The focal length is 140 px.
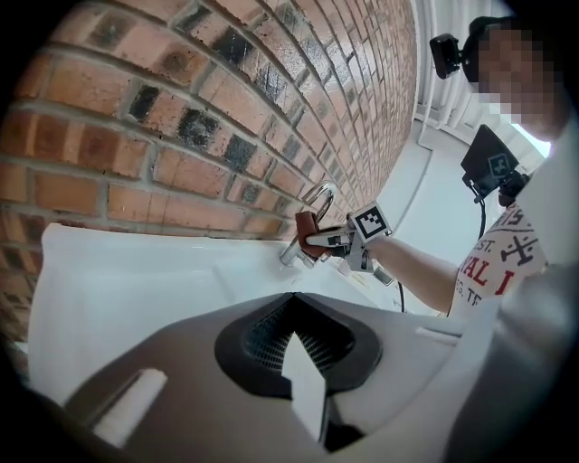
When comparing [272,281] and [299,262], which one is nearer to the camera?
[272,281]

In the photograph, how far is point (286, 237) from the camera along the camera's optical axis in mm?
461

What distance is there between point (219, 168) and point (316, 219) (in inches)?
10.13

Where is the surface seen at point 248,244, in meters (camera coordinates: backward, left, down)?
(-0.328, 0.103, 0.036)

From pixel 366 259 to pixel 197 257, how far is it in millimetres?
357

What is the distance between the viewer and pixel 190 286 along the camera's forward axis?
0.18m

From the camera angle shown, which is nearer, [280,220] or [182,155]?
[182,155]

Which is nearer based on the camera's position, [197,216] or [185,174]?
[185,174]

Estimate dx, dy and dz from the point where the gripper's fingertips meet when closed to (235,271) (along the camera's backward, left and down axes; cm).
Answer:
(-15.8, 12.2, 3.4)

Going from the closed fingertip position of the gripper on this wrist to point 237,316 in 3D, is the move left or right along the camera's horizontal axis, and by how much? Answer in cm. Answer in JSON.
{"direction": "left", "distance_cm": 3.9}

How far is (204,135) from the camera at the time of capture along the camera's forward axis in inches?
5.70

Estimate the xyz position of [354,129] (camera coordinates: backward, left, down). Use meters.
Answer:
(-0.370, -0.213, -0.335)

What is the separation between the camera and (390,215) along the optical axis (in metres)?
1.38

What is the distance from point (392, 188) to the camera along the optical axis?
136.8 cm

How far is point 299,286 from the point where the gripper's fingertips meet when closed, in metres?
0.30

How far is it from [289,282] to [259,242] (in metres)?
0.14

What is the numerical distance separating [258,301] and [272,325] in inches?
0.81

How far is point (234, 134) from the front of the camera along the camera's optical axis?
0.563 ft

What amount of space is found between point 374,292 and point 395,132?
114.7cm

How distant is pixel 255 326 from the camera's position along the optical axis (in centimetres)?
6.3

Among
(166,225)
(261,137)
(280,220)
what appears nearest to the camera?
(166,225)

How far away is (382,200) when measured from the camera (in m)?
1.43

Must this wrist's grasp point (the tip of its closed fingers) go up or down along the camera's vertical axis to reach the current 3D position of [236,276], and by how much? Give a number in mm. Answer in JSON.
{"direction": "down", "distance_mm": 42}

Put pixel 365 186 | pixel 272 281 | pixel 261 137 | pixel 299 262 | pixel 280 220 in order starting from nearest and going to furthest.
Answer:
pixel 261 137 < pixel 272 281 < pixel 280 220 < pixel 299 262 < pixel 365 186

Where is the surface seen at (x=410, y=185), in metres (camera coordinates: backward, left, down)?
(-1.271, -1.423, -0.528)

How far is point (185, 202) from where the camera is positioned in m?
0.18

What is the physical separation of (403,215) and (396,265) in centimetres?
155.0
